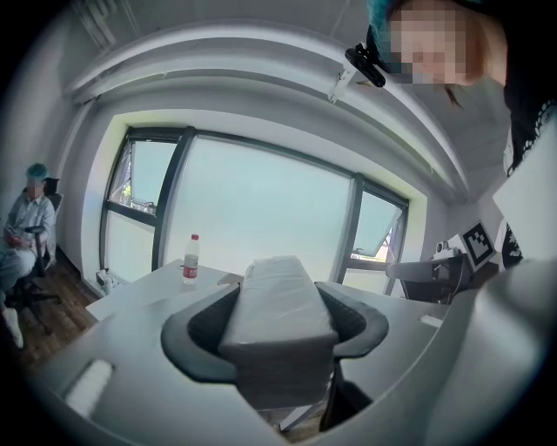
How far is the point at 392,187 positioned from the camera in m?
1.178

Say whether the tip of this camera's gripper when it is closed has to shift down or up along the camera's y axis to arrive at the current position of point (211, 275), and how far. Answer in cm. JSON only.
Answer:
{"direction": "down", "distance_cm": 23.9}

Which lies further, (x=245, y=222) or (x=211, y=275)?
(x=245, y=222)

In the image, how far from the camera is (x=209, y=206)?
104.9cm

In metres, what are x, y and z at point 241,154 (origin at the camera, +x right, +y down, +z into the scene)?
(-0.337, -0.608, 1.098)

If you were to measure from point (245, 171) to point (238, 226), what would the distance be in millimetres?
489

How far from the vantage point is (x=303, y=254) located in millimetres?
1177

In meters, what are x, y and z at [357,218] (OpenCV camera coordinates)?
(0.760, -0.030, 1.160)

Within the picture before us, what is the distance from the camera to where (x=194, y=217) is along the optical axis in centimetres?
102.6

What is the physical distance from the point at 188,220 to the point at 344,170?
1.528 m

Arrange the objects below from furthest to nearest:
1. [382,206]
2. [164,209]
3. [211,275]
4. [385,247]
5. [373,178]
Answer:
[385,247]
[382,206]
[373,178]
[164,209]
[211,275]

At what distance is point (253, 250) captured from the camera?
43.53 inches

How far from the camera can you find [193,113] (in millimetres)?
723

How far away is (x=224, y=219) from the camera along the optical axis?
3.511 feet

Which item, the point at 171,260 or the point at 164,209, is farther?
the point at 171,260

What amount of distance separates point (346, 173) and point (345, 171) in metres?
0.032

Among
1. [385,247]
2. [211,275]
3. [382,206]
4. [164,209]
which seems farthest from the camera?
[385,247]

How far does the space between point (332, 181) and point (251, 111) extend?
0.941 metres

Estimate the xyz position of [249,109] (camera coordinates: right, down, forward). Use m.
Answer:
(-0.203, -0.780, 0.740)

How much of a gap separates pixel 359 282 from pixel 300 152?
60.17 inches

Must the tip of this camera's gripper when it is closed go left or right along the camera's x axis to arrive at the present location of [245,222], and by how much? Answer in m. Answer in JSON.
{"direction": "left", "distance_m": 0.287}

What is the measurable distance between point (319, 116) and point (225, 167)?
0.886 m

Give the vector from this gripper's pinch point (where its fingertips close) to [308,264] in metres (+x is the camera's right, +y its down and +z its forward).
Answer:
(0.273, 0.352, 1.074)

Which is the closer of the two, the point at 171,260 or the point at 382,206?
the point at 171,260

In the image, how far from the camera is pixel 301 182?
118.3 centimetres

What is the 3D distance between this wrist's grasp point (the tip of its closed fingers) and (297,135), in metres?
1.035

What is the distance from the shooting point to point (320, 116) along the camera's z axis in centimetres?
82.5
